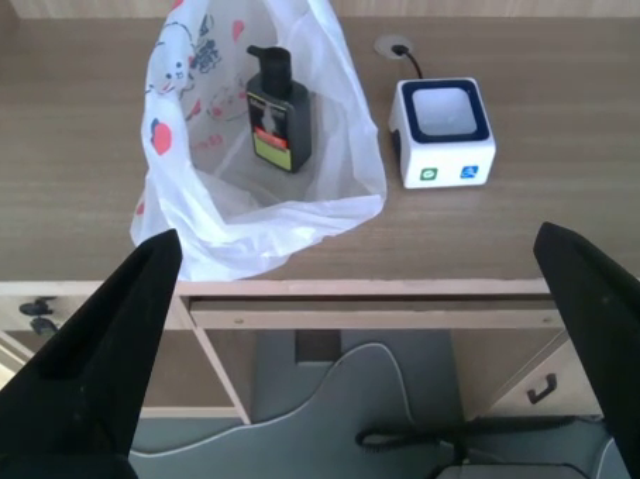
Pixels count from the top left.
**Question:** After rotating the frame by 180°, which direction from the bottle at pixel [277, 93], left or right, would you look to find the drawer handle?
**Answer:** left

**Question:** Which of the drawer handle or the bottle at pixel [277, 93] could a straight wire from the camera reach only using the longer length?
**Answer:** the drawer handle

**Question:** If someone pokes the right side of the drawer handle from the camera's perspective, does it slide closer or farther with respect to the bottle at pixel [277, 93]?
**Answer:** closer

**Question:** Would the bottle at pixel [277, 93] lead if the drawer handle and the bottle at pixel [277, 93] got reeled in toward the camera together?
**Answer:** yes

